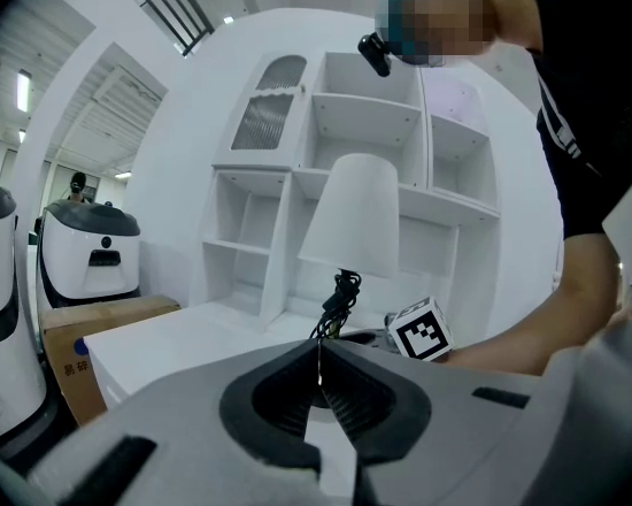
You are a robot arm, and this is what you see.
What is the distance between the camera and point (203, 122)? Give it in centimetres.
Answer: 85.7 centimetres.
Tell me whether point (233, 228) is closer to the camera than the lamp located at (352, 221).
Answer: No.
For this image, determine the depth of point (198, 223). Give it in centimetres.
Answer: 81.6 centimetres.
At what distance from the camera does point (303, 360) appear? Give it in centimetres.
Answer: 8.2 centimetres.
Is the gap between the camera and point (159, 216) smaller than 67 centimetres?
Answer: No.
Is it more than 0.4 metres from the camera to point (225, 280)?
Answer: Yes.
